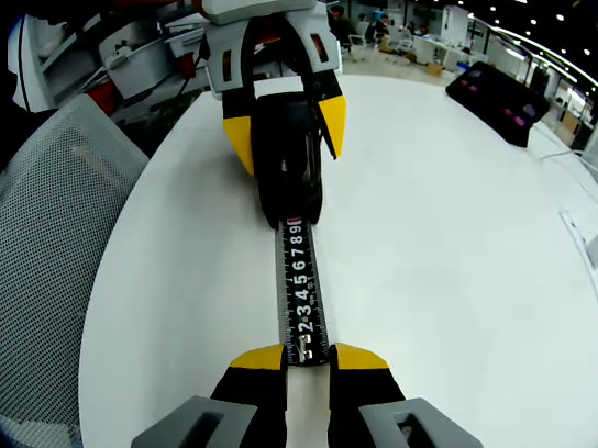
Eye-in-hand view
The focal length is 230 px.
[request] Let's figure out how wide the tape measure is.
[reply] roughly 1.0 in
[request] Along the viewing direction, how far away is the tape measure?
[reply] About 4.9 in.
